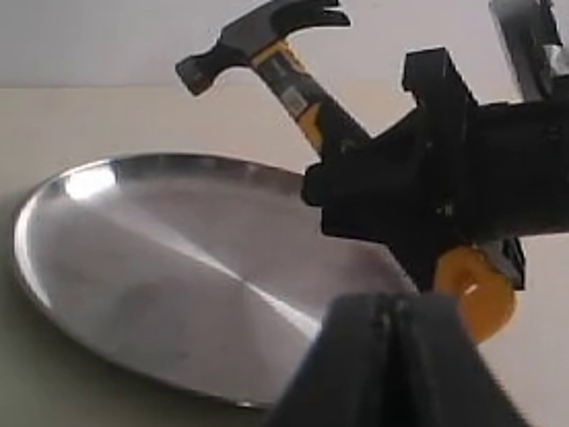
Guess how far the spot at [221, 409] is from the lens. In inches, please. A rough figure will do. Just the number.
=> 19
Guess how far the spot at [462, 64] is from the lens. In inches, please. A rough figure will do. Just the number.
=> 39
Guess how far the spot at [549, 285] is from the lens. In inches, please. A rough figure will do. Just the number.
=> 27
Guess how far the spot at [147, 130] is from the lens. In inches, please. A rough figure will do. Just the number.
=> 29
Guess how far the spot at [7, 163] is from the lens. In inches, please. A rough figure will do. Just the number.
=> 25
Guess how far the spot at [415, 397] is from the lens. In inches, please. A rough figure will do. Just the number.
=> 4
